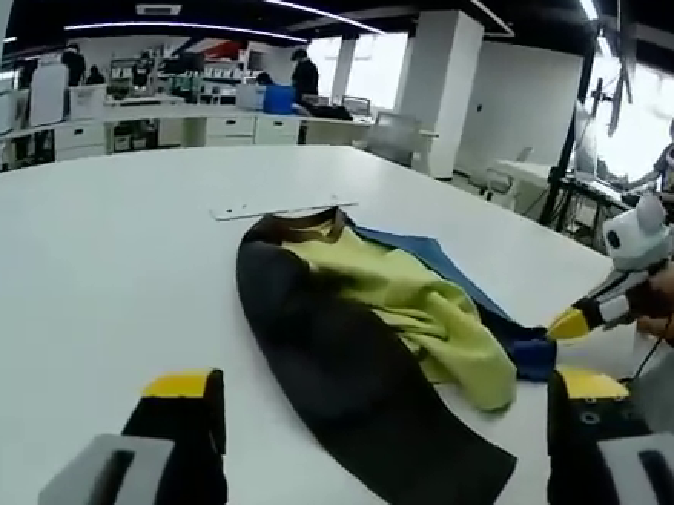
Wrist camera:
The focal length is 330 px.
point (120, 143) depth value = 358 centimeters
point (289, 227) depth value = 48 centimeters
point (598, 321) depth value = 25 centimeters
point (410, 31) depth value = 471 centimeters
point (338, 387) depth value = 23 centimeters
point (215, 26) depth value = 507 centimeters
